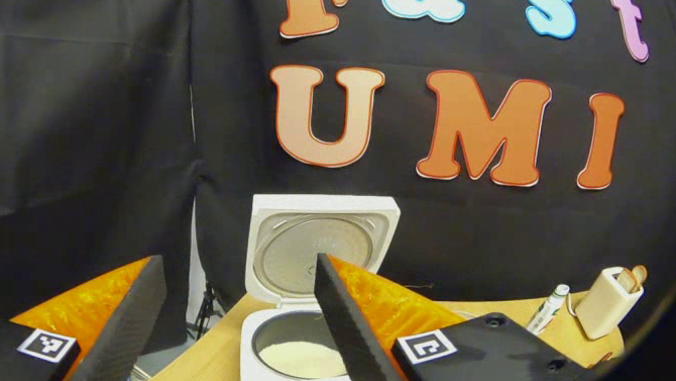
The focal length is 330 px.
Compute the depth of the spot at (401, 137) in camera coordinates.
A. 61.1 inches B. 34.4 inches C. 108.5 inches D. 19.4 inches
B. 34.4 inches
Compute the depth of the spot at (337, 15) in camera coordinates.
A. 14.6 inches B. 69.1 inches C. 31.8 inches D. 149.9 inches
C. 31.8 inches
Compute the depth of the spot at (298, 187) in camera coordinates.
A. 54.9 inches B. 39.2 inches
B. 39.2 inches
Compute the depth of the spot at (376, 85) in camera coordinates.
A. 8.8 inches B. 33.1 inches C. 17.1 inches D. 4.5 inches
B. 33.1 inches
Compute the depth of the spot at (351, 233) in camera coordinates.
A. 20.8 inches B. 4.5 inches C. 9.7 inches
A. 20.8 inches
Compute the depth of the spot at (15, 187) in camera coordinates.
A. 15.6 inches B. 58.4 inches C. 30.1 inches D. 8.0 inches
A. 15.6 inches
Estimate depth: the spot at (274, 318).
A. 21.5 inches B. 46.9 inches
A. 21.5 inches
